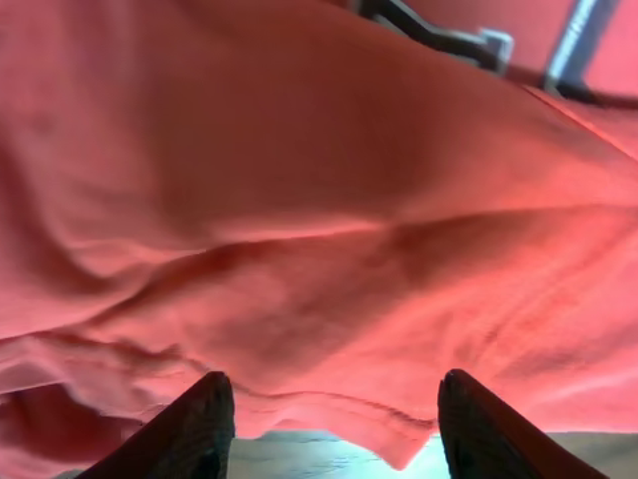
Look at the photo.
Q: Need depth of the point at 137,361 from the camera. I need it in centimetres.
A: The point at 137,361 is at a depth of 12.8 cm.
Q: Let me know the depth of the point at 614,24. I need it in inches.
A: The point at 614,24 is at a depth of 4.3 in.
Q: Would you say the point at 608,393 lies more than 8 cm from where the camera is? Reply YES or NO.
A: YES.
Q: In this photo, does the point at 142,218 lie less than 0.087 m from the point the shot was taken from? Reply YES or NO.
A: NO.
